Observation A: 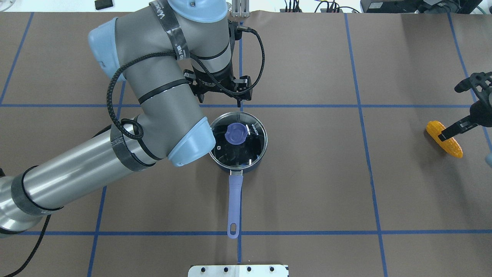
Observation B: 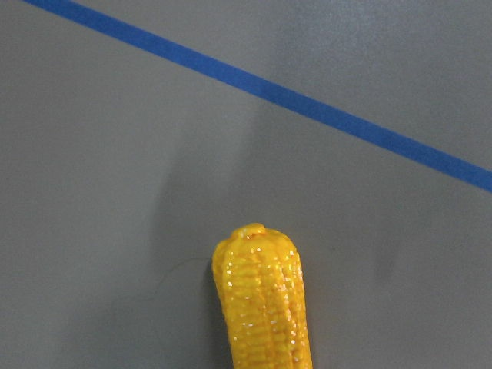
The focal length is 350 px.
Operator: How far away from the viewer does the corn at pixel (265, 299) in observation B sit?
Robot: 152 mm
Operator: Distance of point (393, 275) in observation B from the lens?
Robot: 192 mm
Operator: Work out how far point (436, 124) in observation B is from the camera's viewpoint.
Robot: 189 mm
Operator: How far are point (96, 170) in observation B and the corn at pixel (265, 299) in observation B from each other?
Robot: 117 mm
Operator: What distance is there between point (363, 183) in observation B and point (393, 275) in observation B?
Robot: 53 mm
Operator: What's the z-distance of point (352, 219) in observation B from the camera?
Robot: 192 mm
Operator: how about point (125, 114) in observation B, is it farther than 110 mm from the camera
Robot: yes
